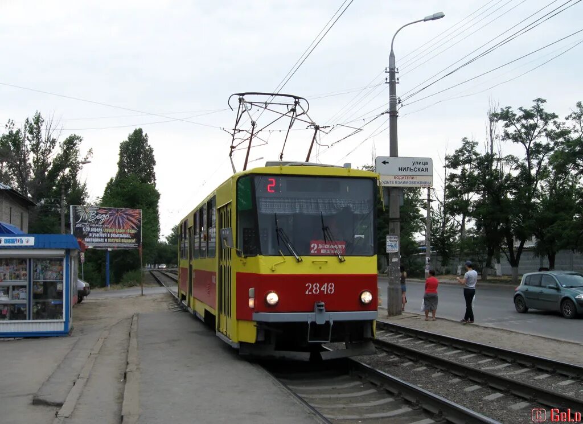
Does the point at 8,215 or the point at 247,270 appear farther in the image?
the point at 8,215

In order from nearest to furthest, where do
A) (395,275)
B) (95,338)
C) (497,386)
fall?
(497,386) → (95,338) → (395,275)

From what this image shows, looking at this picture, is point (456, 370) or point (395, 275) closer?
point (456, 370)

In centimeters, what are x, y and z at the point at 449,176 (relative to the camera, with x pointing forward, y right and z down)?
(4150, 1096, -245)

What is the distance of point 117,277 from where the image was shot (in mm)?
61781

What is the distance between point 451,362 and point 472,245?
106ft

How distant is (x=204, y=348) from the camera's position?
12016 millimetres

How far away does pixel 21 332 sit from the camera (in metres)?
14.6

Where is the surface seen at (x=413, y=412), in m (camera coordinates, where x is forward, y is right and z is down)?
(7.37, 1.50, 2.47)

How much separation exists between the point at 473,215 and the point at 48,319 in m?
30.6

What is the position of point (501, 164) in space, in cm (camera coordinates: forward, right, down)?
(4056, 1423, -324)

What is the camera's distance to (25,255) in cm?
1476

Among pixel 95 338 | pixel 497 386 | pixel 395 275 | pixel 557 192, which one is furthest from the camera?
pixel 557 192

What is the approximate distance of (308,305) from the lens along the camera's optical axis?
9.20 meters

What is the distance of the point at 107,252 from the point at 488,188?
28228mm

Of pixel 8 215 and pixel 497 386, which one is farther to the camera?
pixel 8 215

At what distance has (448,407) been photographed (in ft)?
22.6

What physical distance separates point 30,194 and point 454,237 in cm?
3987

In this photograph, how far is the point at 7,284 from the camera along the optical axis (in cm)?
1498

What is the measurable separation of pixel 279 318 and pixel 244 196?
203 centimetres

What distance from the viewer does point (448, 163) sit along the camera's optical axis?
4159cm

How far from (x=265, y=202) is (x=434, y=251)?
4749 centimetres

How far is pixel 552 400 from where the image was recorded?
7.46 m
